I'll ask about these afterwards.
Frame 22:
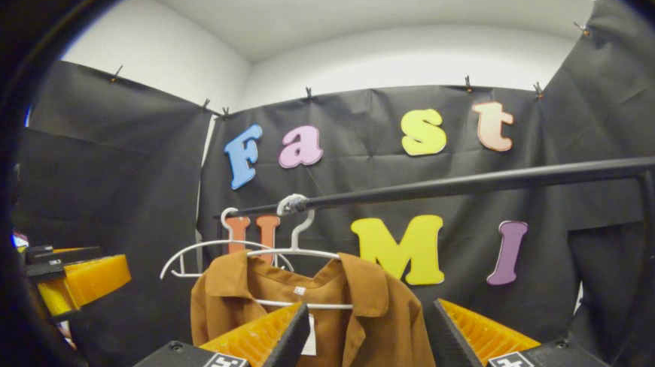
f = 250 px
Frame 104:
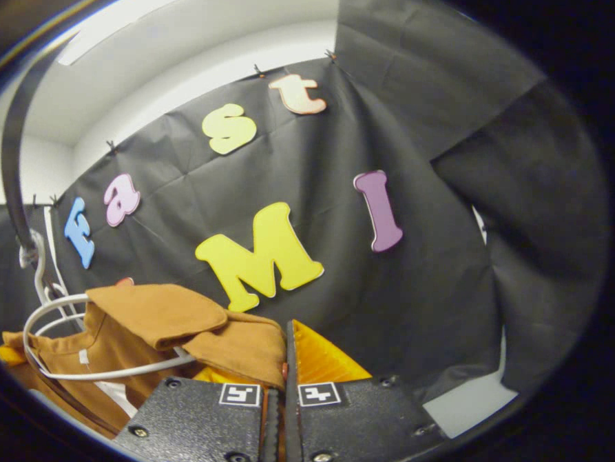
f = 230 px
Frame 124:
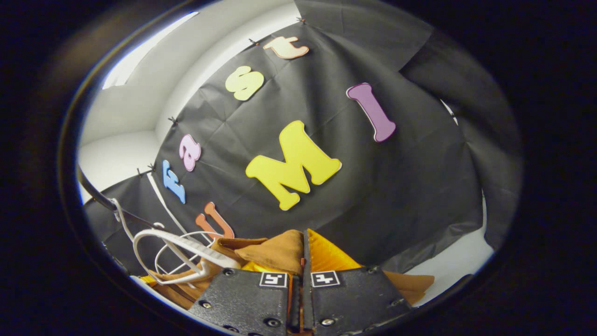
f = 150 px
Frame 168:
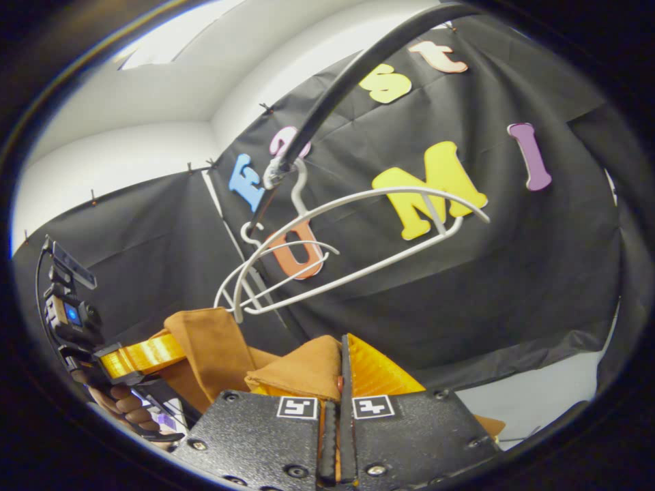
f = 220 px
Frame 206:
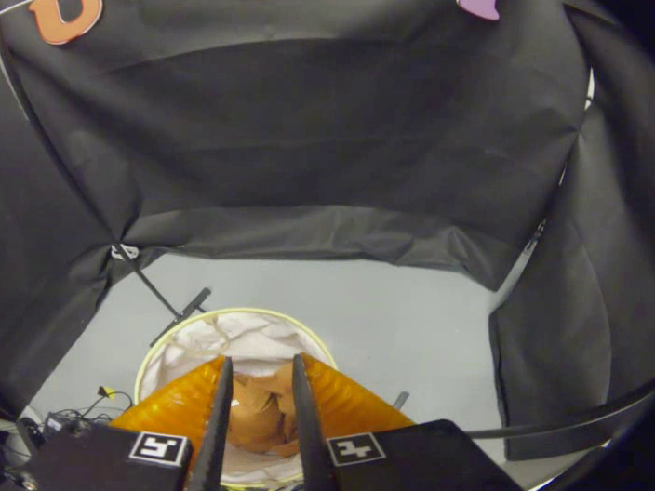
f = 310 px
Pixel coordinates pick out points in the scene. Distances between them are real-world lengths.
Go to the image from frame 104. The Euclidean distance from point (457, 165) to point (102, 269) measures 1393 mm.
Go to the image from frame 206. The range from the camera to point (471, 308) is 1096 mm.
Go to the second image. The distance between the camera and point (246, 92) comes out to 781 mm.
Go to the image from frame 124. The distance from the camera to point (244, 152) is 646 mm.
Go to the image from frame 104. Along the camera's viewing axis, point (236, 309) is 624 mm out.
